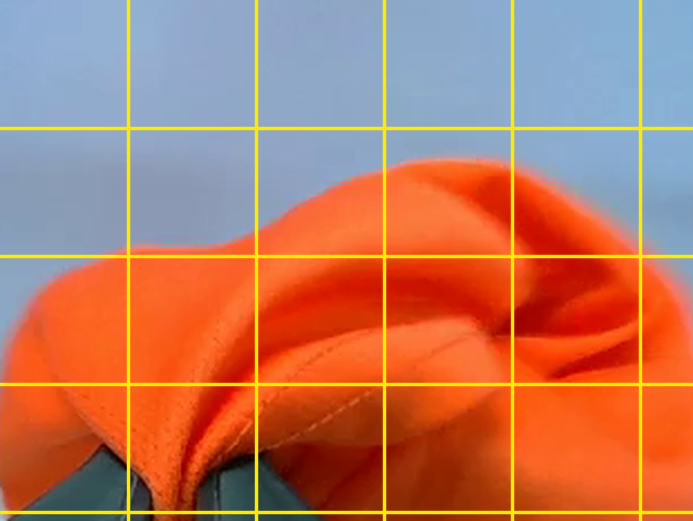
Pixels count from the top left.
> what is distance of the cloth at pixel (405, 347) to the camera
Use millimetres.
~138 millimetres
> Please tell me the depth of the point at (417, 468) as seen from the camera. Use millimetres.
~151 millimetres
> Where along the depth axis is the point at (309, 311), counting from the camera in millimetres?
~136 millimetres
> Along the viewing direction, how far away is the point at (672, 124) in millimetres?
~504 millimetres
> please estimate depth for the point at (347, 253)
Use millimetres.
~140 millimetres
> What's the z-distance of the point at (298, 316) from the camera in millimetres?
~134 millimetres
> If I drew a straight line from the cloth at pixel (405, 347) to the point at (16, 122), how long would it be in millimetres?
~387 millimetres
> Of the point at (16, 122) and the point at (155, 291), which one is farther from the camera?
the point at (16, 122)
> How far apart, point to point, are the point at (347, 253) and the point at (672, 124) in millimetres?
~410 millimetres
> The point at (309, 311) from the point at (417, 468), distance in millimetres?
~36 millimetres
